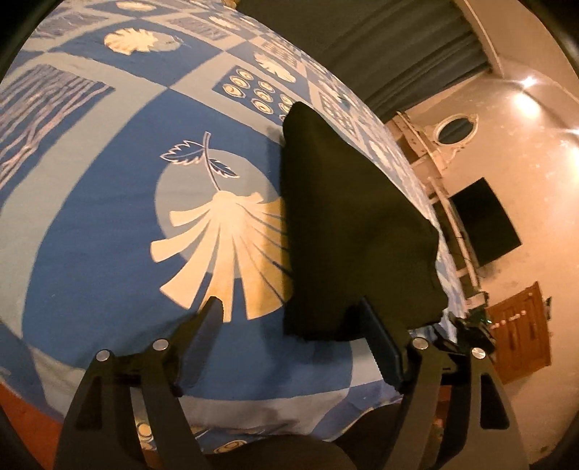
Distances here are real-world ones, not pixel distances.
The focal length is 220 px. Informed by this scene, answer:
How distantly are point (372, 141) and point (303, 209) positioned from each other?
67.7 cm

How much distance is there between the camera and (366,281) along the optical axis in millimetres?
156

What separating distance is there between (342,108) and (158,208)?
28.79 inches

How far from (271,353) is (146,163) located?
0.148 meters

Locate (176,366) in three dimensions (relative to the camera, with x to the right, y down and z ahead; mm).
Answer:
(-40, 43, 62)

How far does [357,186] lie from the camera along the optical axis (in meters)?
0.200

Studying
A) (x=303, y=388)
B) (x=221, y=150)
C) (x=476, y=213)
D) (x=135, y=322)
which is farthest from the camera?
(x=476, y=213)

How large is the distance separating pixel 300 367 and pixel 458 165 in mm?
2917

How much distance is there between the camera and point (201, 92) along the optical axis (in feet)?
0.640

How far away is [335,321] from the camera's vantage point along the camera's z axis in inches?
4.70

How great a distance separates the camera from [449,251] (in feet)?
5.432

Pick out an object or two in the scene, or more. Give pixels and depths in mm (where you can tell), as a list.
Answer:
- dark screen [485,220]
- black pants [347,231]: 160 mm
- wooden door [521,336]

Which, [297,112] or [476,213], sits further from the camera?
[476,213]

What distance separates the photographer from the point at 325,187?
168mm

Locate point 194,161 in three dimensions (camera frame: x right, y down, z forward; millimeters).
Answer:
(-72, -61, 148)

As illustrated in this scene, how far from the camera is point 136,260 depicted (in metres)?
0.095

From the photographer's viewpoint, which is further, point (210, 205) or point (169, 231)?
point (210, 205)

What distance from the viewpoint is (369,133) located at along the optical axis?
73.8 cm
